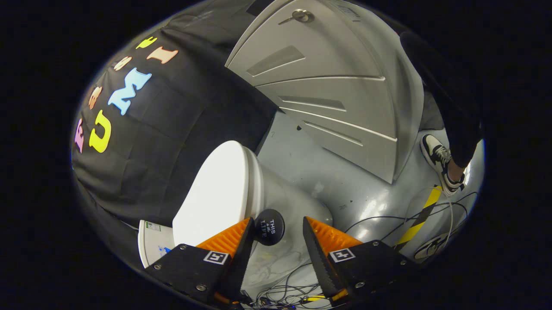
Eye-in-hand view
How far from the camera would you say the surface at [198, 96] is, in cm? 77.8 cm.
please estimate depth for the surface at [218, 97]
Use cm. 89.9 cm.
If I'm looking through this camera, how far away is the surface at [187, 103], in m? 0.742 m.
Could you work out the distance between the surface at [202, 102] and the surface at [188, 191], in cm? 78.2 cm.
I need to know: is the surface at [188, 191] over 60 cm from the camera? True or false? True.
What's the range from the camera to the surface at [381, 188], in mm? 495 mm.
